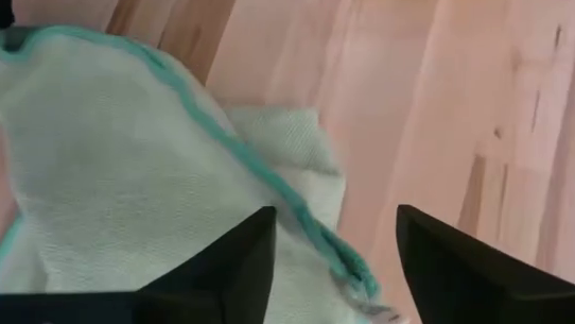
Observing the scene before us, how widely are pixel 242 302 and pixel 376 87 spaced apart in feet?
0.599

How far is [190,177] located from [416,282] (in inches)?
6.43

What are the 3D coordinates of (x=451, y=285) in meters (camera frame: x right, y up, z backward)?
(0.035, -0.026, -0.071)

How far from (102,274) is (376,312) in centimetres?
16.6

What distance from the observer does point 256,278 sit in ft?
0.265

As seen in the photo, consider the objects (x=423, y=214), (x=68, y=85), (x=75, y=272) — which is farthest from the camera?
(x=68, y=85)

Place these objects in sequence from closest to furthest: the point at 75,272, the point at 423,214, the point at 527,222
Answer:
the point at 423,214 → the point at 527,222 → the point at 75,272

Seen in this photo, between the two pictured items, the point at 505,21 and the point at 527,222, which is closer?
the point at 527,222

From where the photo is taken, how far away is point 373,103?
0.722ft

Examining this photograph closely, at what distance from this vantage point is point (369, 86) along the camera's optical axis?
0.731ft

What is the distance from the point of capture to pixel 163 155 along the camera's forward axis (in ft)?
0.733

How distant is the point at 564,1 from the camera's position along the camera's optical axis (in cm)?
21.2

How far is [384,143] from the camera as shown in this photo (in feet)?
0.702

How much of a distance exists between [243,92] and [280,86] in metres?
0.026

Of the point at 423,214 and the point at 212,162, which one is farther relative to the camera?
the point at 212,162

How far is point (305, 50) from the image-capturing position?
0.770 ft

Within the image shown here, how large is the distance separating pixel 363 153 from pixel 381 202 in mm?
32

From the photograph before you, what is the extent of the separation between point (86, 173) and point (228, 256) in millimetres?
193

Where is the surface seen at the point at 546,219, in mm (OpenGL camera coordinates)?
(151, -33, -190)

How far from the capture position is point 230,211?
0.693ft

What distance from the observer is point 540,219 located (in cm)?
19.1

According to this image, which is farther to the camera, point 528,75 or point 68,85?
point 68,85

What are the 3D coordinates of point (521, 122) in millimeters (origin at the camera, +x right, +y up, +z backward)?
(144, 24, -203)
